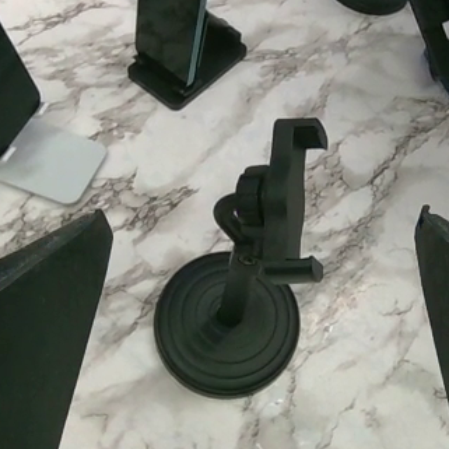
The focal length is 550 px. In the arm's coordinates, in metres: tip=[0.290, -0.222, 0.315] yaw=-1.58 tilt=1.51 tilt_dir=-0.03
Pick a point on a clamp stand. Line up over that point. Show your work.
Clamp stand: at (227, 321)
Spot straight below the gripper: (199, 430)
Error right in the image ≈ 0.013 m
Error up in the image ≈ 0.070 m
Image right, in the arm's axes = (cos(yaw), sin(yaw)) = (cos(-1.58), sin(-1.58)) = (-0.009, -1.000)
Image up, in the arm's axes = (-sin(yaw), cos(yaw)) = (1.000, -0.009)
Move = error right · image right + error up · image up = 0.013 · (-0.009, -1.000) + 0.070 · (1.000, -0.009) = (0.070, -0.014) m
New position = tip + move = (0.290, -0.222) + (0.070, -0.014) = (0.360, -0.236) m
Distance to move = √(0.070² + (-0.014)²) = 0.071 m
Lined up already (within 0.02 m)? 0.071 ≥ 0.02, so no
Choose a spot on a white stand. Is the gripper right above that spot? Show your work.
White stand: at (49, 162)
Spot straight below the gripper: (199, 430)
Error right in the image ≈ -0.147 m
Error up in the image ≈ 0.204 m
Image right, in the arm's axes = (cos(yaw), sin(yaw)) = (cos(-1.58), sin(-1.58)) = (-0.009, -1.000)
Image up, in the arm's axes = (-sin(yaw), cos(yaw)) = (1.000, -0.009)
Move = error right · image right + error up · image up = -0.147 · (-0.009, -1.000) + 0.204 · (1.000, -0.009) = (0.205, 0.145) m
New position = tip + move = (0.290, -0.222) + (0.205, 0.145) = (0.495, -0.077) m
Distance to move = √(0.205² + 0.145²) = 0.251 m
Lined up (within 0.02 m)? 0.251 ≥ 0.02, so no
